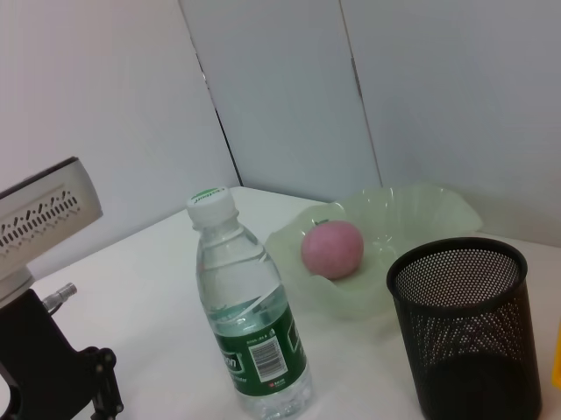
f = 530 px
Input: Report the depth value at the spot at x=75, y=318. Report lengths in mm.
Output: 667
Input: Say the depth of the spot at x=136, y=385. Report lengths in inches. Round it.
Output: 20
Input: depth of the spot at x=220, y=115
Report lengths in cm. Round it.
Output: 97
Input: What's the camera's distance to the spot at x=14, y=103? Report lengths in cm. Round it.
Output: 78
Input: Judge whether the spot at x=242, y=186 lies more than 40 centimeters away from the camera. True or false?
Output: true
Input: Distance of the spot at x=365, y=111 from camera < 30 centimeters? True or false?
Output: false
